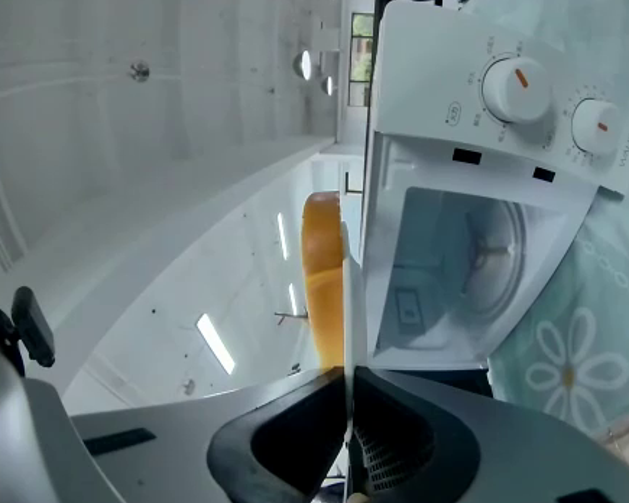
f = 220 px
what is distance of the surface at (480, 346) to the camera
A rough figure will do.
26 centimetres

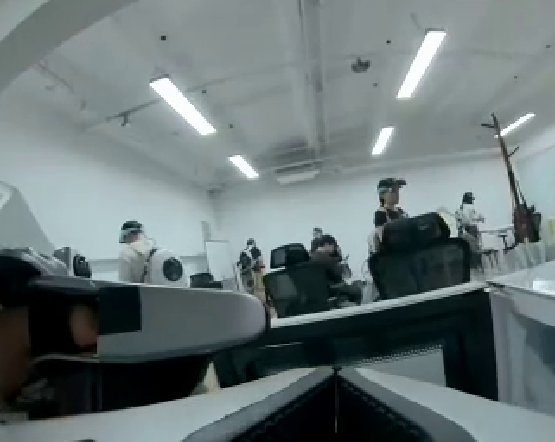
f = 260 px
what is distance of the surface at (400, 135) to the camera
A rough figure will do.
462 centimetres

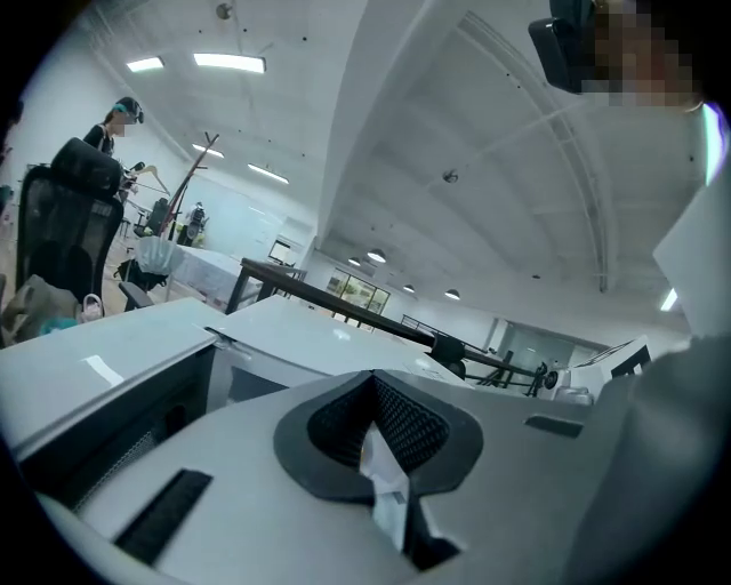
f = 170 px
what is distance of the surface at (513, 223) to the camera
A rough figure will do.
246 centimetres

